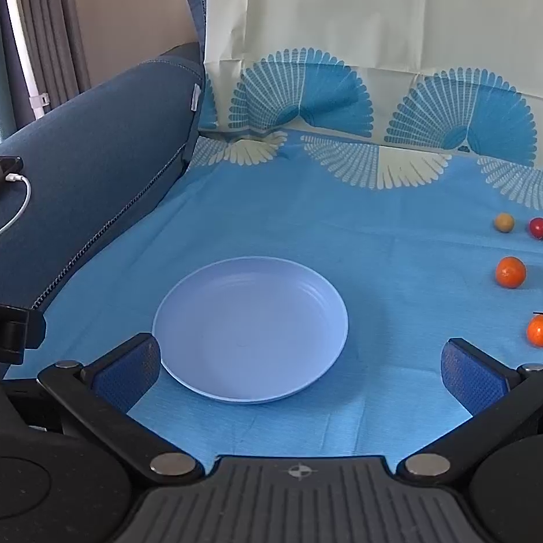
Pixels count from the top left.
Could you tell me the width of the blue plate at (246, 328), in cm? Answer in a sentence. The width across the blue plate at (246, 328) works out to 19.5cm.
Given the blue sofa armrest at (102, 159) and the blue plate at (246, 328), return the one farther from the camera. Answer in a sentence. Of the blue sofa armrest at (102, 159) and the blue plate at (246, 328), the more remote from the camera is the blue sofa armrest.
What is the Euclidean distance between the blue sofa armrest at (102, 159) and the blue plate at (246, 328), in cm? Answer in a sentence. A string stretched from the blue sofa armrest at (102, 159) to the blue plate at (246, 328) would measure 30.7cm.
